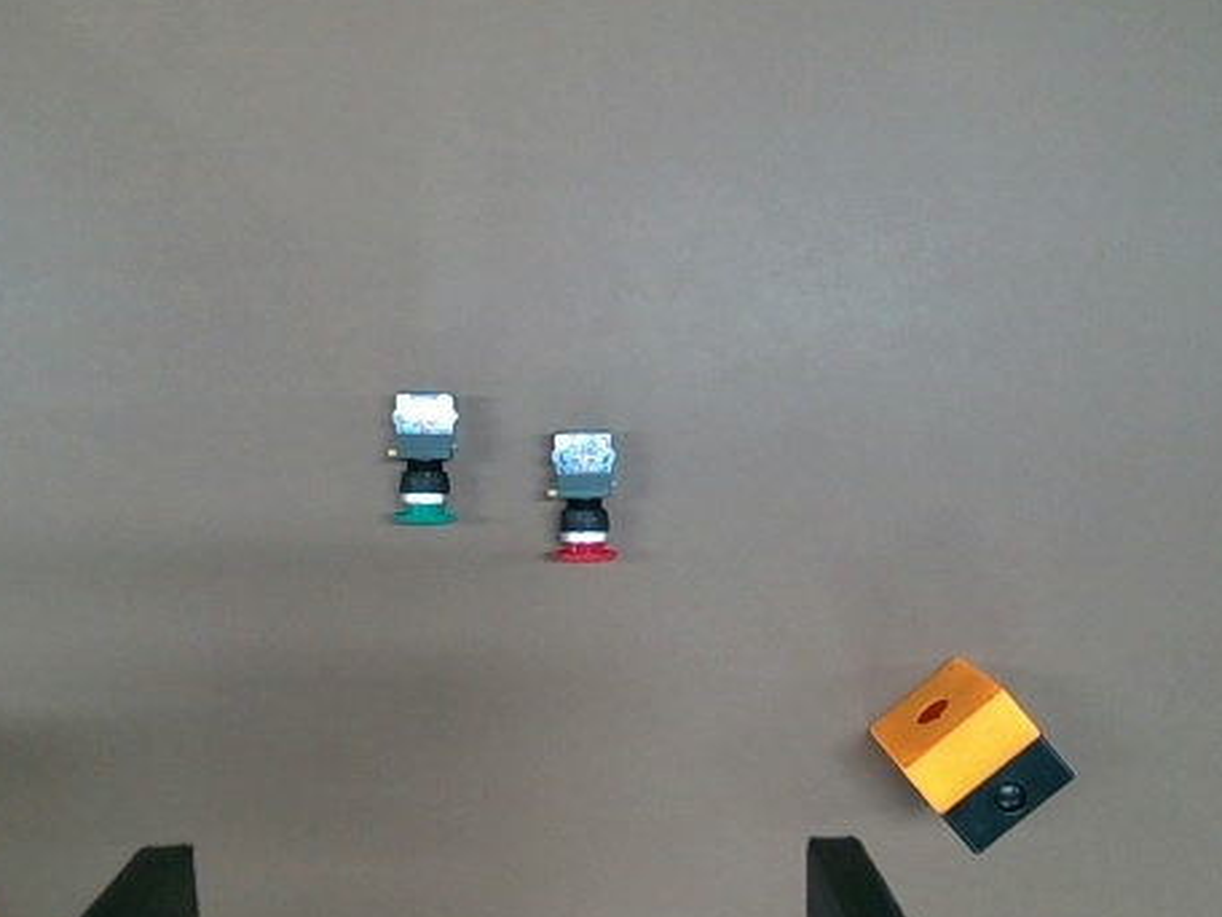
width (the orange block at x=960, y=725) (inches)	2.8
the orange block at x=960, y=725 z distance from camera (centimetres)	56.3
